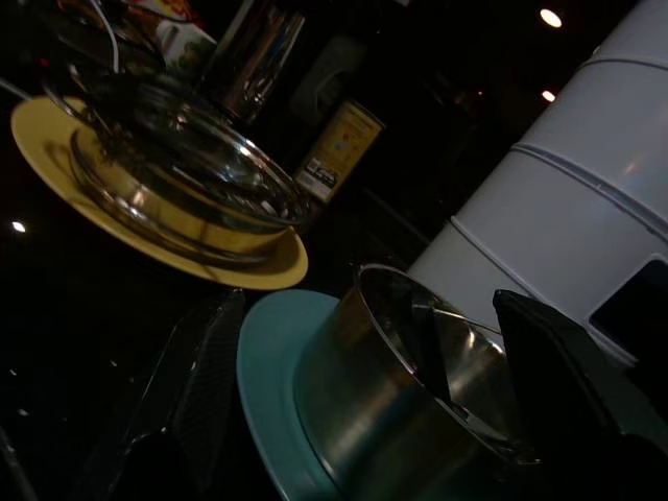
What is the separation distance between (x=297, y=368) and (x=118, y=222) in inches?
5.17

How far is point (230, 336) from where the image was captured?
0.308ft

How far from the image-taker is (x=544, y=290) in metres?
0.368

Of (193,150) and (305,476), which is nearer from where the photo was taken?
(305,476)

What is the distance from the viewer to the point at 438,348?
257mm

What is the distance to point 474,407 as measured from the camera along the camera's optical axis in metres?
0.259

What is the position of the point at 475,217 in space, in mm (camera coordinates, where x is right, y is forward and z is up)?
(147, 437, 26)

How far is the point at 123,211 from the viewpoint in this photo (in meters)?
0.246

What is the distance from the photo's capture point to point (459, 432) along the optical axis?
167mm

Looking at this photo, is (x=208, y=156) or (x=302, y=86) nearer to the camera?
(x=208, y=156)

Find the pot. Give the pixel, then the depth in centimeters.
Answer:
[406, 397], 18.0 centimeters

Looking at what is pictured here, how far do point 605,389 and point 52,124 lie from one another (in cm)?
32.1

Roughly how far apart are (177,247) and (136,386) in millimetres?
193

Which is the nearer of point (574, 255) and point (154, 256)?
point (154, 256)

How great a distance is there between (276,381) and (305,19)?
1.332ft

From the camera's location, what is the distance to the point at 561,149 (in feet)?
1.276

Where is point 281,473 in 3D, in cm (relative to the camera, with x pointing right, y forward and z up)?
(-2.0, 16.8, -9.2)

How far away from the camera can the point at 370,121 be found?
583 mm
